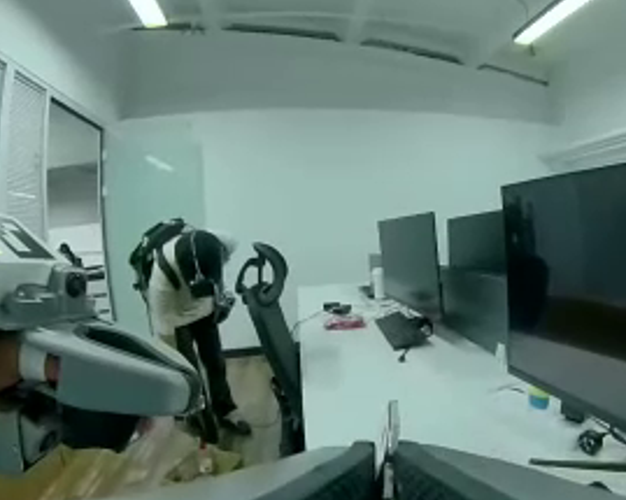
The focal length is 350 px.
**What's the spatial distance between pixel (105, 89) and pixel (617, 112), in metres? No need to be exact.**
About 5.3m

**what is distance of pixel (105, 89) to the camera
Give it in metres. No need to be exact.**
About 3.2m

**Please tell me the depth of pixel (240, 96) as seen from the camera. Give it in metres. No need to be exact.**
About 3.5m

